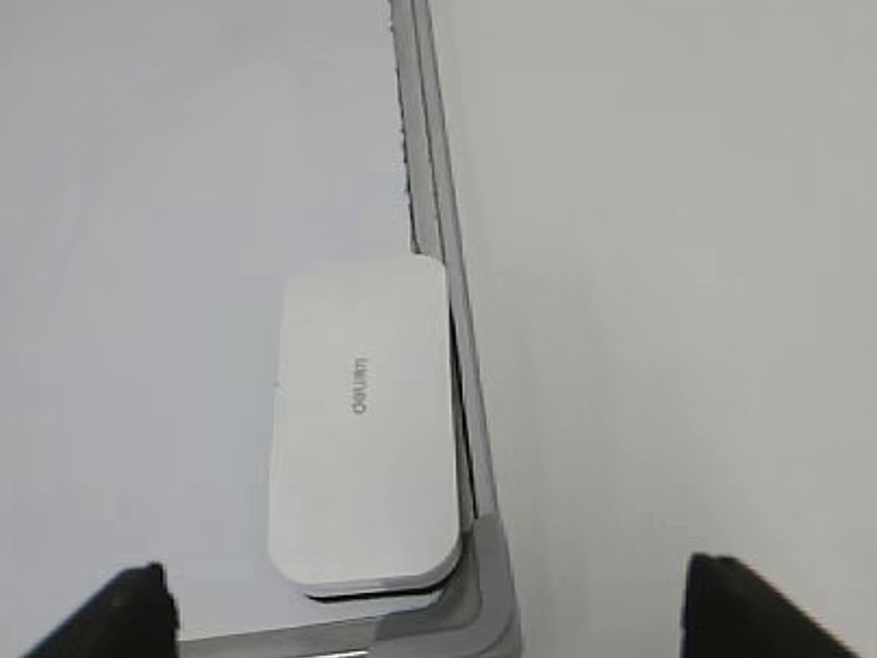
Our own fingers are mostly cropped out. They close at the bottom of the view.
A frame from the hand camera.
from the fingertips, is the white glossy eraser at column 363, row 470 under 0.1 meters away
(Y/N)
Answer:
N
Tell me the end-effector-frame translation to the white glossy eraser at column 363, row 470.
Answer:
left by 0.016 meters; down by 0.099 meters; forward by 0.229 meters
